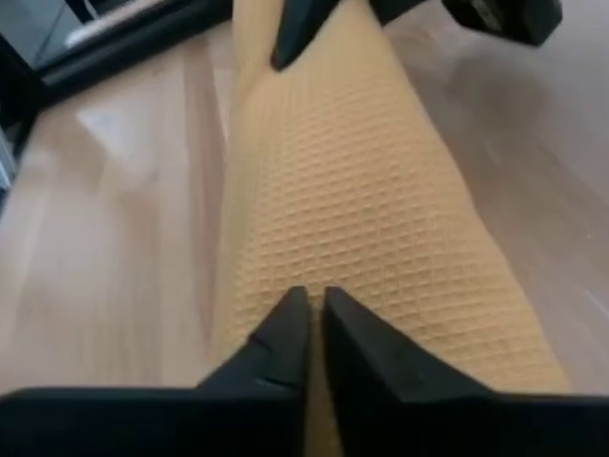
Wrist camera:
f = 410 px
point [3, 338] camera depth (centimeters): 21
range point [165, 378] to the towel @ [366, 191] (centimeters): 12
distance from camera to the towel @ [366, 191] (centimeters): 12
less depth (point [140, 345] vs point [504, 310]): point [504, 310]
